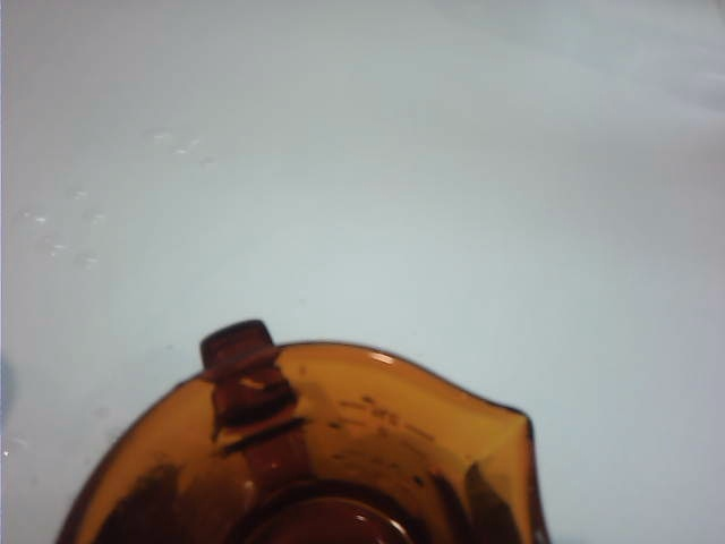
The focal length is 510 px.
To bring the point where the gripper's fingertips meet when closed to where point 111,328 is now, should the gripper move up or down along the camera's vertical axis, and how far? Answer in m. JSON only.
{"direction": "up", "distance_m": 0.020}

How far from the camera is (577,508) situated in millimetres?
124

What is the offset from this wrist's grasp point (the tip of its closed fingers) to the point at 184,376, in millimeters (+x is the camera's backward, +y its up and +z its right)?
(-49, 7, -43)

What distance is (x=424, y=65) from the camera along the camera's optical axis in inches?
10.14

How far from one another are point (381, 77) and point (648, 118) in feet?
0.402

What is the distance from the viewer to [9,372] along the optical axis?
145 millimetres

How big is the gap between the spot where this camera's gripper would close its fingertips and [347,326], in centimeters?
6.4

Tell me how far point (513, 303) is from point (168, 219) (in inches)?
4.85

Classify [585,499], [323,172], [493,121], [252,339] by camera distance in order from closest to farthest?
[585,499]
[252,339]
[323,172]
[493,121]

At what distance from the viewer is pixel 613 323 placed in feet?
0.519

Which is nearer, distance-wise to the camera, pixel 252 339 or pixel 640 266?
pixel 252 339

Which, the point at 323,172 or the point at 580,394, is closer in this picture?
the point at 580,394

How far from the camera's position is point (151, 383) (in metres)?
0.143

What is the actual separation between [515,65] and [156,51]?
181mm

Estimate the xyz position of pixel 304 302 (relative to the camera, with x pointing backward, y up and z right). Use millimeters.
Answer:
(-162, -10, -20)

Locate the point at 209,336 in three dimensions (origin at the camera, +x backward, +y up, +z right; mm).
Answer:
(-154, -20, -48)

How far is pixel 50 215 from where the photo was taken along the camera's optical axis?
0.186 metres

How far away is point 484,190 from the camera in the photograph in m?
0.197

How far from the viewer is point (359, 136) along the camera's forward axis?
8.61 inches

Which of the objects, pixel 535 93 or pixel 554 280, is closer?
pixel 554 280

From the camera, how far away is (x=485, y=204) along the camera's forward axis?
0.193m

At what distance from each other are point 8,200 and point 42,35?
13.5 cm

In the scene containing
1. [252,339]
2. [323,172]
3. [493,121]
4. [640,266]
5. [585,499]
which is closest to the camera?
[585,499]

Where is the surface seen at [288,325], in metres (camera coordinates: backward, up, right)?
(-0.156, -0.017, -0.024)

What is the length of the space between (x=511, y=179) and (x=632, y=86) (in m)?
0.098

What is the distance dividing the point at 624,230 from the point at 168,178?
0.171m

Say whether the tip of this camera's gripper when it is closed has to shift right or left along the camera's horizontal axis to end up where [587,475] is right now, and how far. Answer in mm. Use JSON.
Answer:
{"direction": "right", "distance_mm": 63}
